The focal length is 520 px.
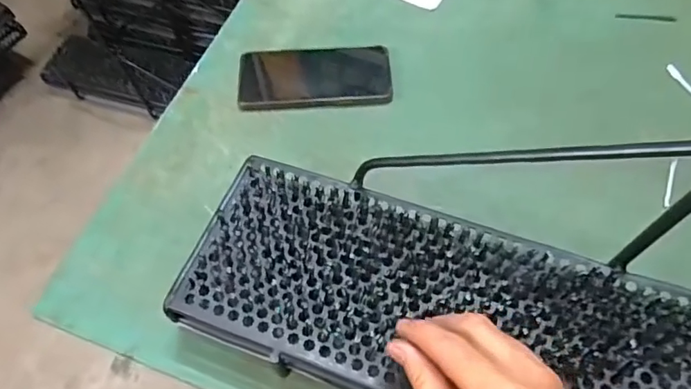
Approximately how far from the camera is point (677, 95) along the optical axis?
542 millimetres

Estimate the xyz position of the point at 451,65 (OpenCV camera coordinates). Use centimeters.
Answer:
(11.5, -14.0, 56.3)

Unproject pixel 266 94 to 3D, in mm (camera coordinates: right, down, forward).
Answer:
(-85, -107, 555)

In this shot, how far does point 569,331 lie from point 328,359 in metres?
0.166

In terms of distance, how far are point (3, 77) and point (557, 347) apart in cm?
146.8

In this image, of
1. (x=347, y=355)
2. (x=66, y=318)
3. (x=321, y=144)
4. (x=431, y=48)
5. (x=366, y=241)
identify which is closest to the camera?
(x=347, y=355)

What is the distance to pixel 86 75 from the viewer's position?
1294mm

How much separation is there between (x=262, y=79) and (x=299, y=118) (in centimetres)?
6.7

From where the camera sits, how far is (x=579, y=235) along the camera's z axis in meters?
0.459

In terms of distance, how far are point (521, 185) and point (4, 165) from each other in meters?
1.265

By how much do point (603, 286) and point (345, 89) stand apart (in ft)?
1.042

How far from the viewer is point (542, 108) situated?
0.535 meters

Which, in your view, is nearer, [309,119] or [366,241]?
[366,241]

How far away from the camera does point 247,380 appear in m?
0.406

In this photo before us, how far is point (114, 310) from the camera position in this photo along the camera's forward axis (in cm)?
44.0

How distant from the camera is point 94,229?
0.478 meters

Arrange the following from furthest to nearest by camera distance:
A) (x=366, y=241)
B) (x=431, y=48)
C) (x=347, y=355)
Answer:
1. (x=431, y=48)
2. (x=366, y=241)
3. (x=347, y=355)

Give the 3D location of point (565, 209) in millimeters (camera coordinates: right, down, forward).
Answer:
(208, 14, 490)

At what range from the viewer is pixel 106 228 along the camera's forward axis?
475 millimetres

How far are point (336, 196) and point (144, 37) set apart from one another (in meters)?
1.060

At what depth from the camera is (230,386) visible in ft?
1.326

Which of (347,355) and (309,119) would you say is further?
(309,119)

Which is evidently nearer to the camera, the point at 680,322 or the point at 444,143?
the point at 680,322
